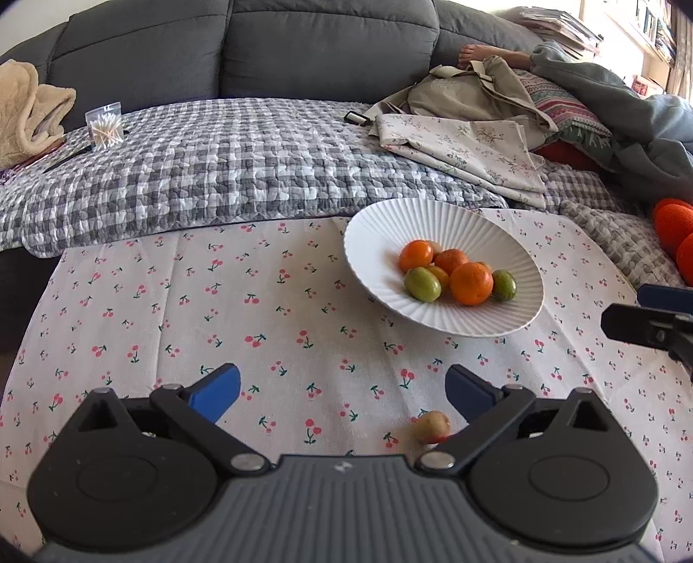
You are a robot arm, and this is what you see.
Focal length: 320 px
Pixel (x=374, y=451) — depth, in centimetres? 20.4 cm.
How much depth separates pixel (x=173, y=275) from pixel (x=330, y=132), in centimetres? 18.6 cm.
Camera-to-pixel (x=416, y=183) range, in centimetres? 42.3 cm.
